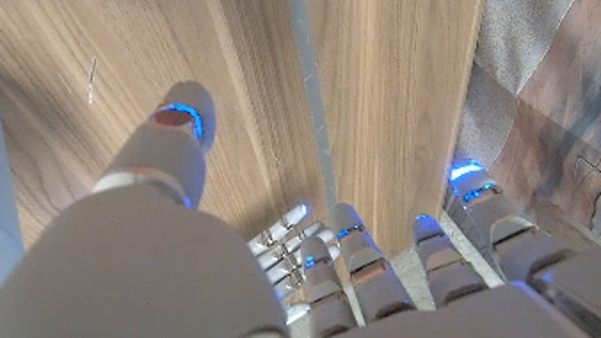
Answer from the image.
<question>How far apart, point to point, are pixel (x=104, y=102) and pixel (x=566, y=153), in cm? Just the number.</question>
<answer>53.4</answer>
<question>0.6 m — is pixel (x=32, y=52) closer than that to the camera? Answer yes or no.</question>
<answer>Yes.</answer>
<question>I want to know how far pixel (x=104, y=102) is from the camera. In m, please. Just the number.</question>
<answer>0.355</answer>
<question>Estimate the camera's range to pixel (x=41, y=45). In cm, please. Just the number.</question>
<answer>30.8</answer>
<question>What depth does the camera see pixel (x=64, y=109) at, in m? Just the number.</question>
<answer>0.341</answer>
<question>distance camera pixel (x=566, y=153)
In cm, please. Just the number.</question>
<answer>50.7</answer>
